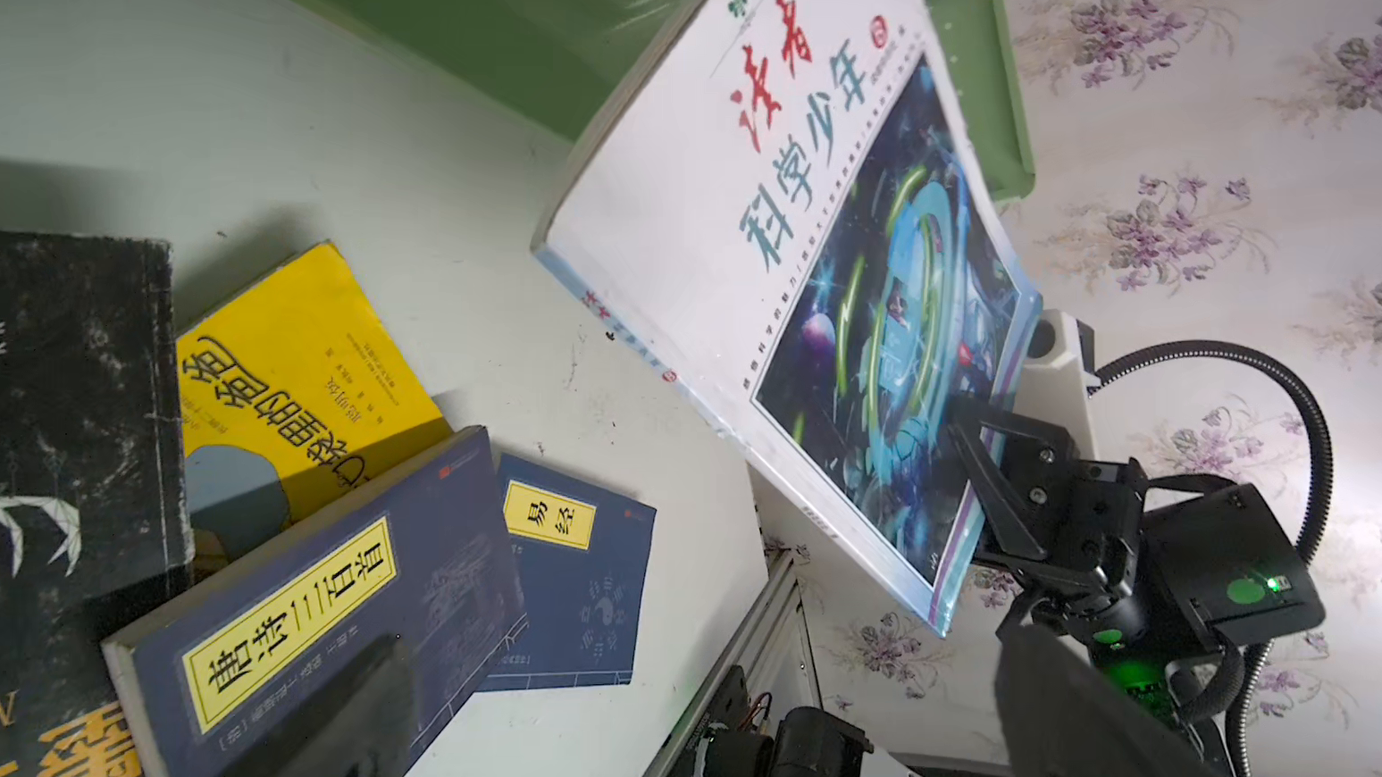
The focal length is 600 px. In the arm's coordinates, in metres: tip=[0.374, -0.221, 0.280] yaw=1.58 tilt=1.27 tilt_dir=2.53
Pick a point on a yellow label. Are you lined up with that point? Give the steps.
Yellow label: pixel (251, 649)
Where the gripper would land if it went straight down: (77, 631)
Error right in the picture ≈ 0.049 m
Error up in the picture ≈ -0.006 m
Picture right, in the arm's axes = (cos(yaw), sin(yaw)) = (cos(1.58), sin(1.58)) = (-0.009, 1.000)
Picture up, in the arm's axes = (-sin(yaw), cos(yaw)) = (-1.000, -0.009)
Move = error right × picture right + error up × picture up = 0.049 × (-0.009, 1.000) + (-0.006) × (-1.000, -0.009) = (0.006, 0.049) m
Goal = tip + move = (0.374, -0.221) + (0.006, 0.049) = (0.380, -0.172) m
Length of the move = √(0.006² + 0.049²) = 0.049 m
Lined up (within 0.02 m)? 0.049 ≥ 0.02, so no
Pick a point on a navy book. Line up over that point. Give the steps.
Navy book: pixel (578, 527)
Where the gripper would land if it went straight down: (77, 631)
Error right in the picture ≈ 0.271 m
Error up in the picture ≈ 0.058 m
Picture right, in the arm's axes = (cos(yaw), sin(yaw)) = (cos(1.58), sin(1.58)) = (-0.009, 1.000)
Picture up, in the arm's axes = (-sin(yaw), cos(yaw)) = (-1.000, -0.009)
Move = error right × picture right + error up × picture up = 0.271 × (-0.009, 1.000) + 0.058 × (-1.000, -0.009) = (-0.060, 0.270) m
Goal = tip + move = (0.374, -0.221) + (-0.060, 0.270) = (0.314, 0.049) m
Length of the move = √((-0.060)² + 0.270²) = 0.277 m
Lined up before moving (within 0.02 m)? 0.277 ≥ 0.02, so no
